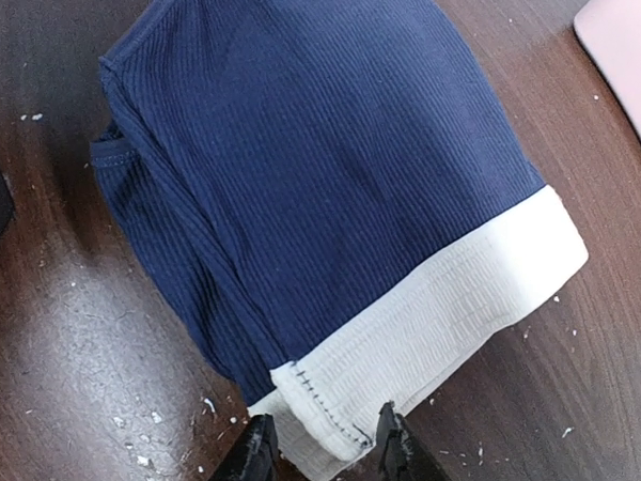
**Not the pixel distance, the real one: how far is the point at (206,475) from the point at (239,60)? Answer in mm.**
approximately 140 mm

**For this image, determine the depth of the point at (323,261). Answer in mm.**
approximately 106 mm

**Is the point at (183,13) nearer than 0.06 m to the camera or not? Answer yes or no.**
no

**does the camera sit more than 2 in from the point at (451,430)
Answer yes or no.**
yes

